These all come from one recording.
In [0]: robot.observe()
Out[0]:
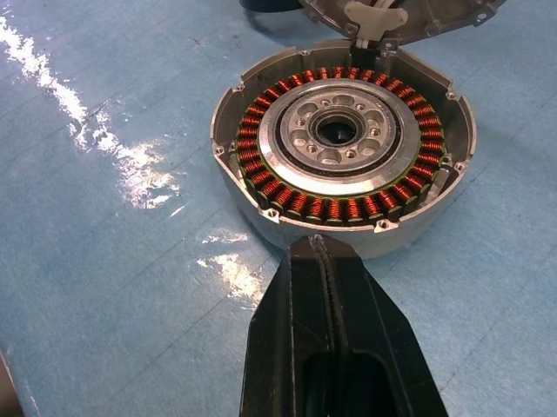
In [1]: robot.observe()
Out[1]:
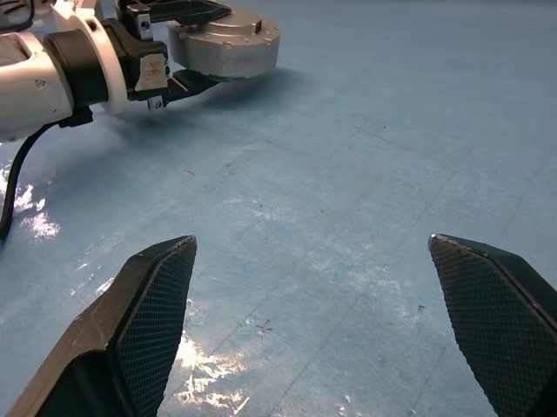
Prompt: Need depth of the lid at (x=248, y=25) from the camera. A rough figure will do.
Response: 11 inches.

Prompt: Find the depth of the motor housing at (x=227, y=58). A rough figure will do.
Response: 10 inches.

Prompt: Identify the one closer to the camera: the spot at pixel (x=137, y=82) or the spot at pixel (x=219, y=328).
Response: The spot at pixel (x=219, y=328).

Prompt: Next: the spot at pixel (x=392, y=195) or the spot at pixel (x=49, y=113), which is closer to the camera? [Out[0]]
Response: The spot at pixel (x=392, y=195).

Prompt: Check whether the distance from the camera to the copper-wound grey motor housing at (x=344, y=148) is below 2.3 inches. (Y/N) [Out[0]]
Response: N.

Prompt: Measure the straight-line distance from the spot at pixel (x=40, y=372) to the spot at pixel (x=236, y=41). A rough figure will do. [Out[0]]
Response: 8 inches.

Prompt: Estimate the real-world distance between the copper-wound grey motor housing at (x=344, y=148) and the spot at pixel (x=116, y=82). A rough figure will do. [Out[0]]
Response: 6 inches.

